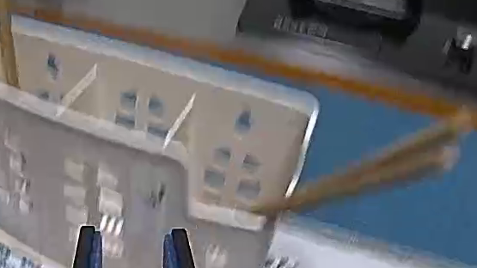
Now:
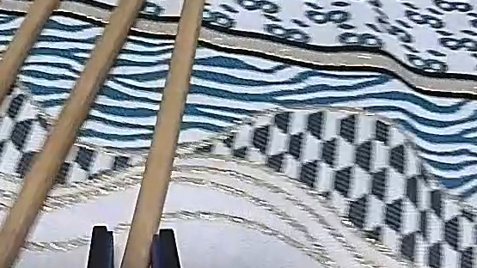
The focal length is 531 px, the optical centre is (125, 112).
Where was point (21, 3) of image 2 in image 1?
out of view
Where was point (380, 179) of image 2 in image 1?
out of view
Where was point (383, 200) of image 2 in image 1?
out of view
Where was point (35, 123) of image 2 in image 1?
out of view
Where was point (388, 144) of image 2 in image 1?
out of view
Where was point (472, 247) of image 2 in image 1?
out of view
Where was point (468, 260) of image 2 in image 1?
out of view
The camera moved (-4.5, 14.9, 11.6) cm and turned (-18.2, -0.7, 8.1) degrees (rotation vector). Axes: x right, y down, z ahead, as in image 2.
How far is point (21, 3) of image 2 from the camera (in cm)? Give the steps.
In image 1: out of view, so can't triangulate
Estimated depth ≈ 18.3 cm
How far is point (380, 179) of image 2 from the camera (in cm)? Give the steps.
In image 1: out of view, so can't triangulate
Estimated depth ≈ 13.3 cm
